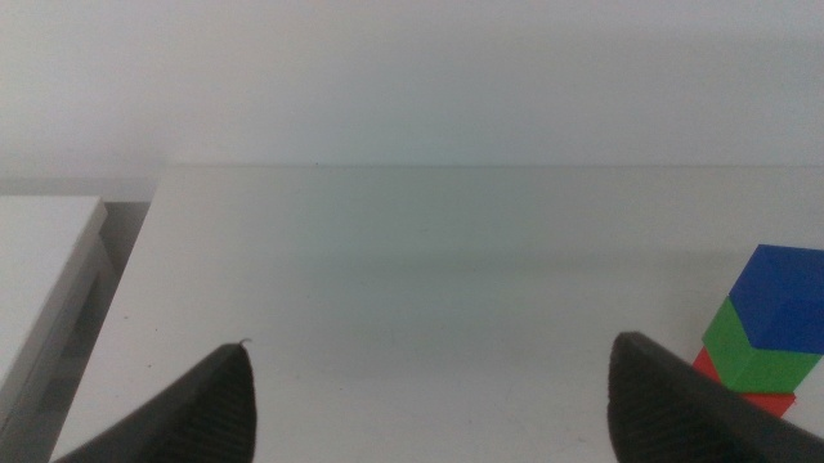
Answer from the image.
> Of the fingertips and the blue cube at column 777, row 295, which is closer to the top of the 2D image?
the blue cube at column 777, row 295
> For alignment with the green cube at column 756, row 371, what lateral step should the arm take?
right 23.4 cm
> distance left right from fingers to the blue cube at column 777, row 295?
right 22.6 cm
